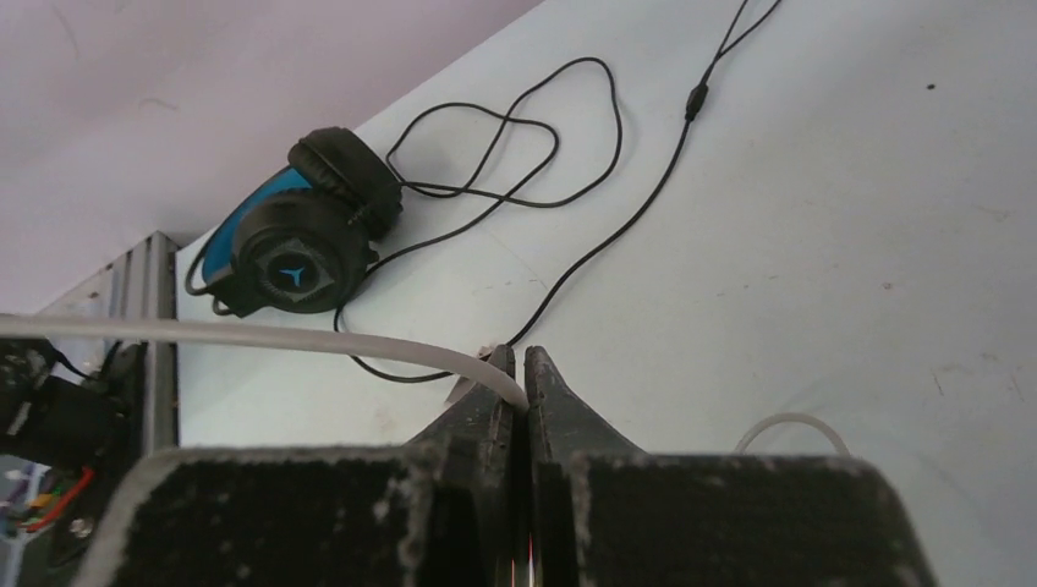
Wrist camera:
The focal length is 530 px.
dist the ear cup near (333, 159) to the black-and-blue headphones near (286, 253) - 0.085 meters
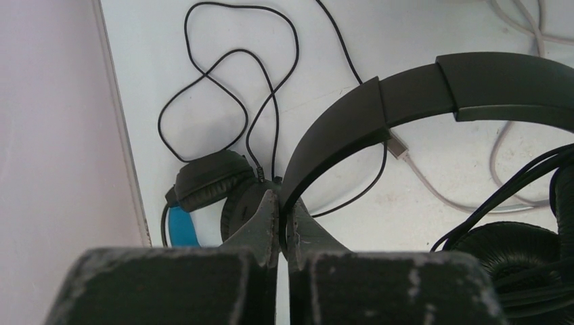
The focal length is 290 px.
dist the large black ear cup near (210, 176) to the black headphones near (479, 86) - 0.296 meters
